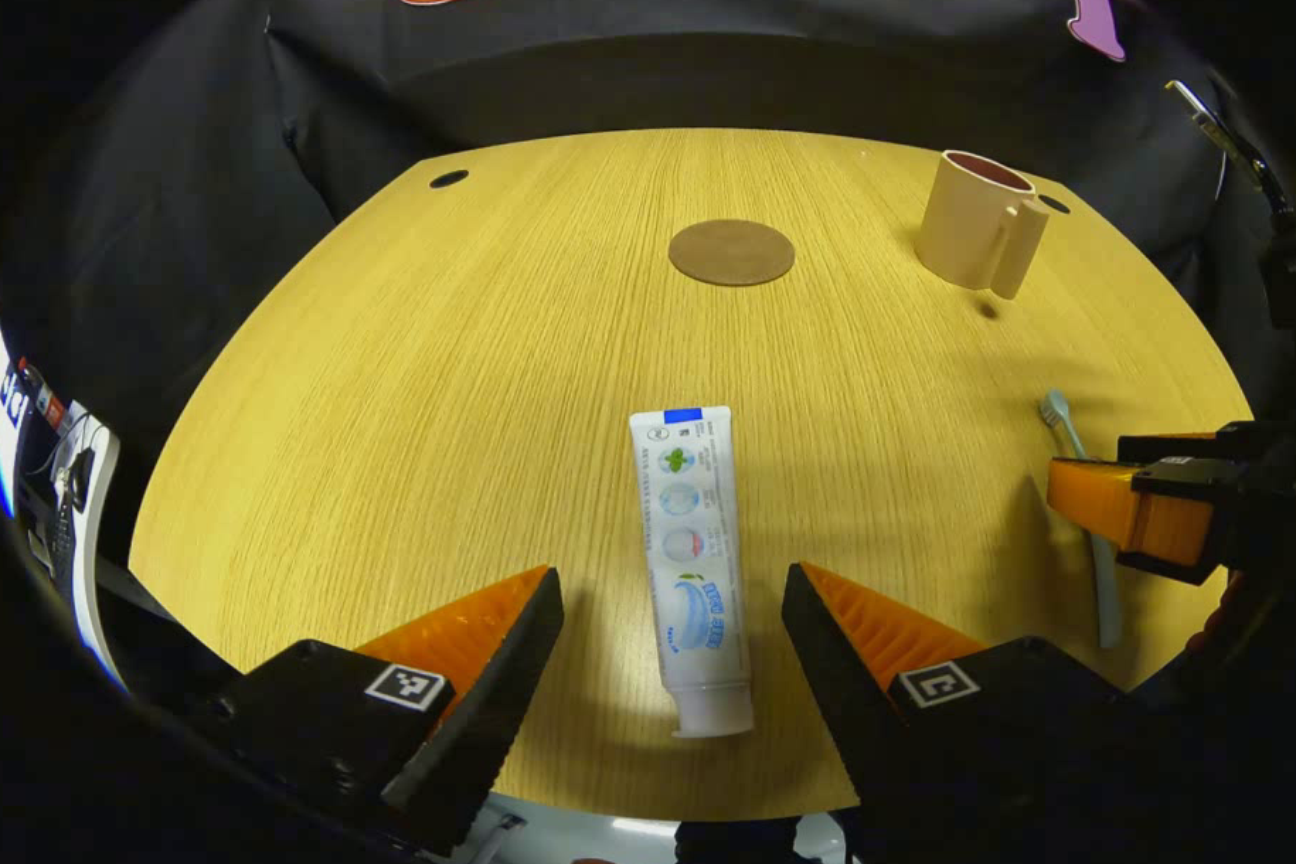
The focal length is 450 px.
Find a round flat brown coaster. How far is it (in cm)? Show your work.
Position in the image: (731, 252)
Edge pixels: (667, 252), (795, 252)
Apparent span = 795 − 667 = 128 px
Real span ≈ 8.6 cm
Distance = focal length × real span ÷ apparent span = 450 × 8.6 ÷ 128 = 30.2 cm
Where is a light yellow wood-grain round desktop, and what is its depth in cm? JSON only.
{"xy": [456, 415], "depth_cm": 21.4}
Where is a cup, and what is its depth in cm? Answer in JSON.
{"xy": [975, 224], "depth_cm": 22.8}
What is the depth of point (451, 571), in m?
0.163
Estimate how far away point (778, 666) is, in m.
0.136
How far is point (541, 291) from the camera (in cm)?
27.4
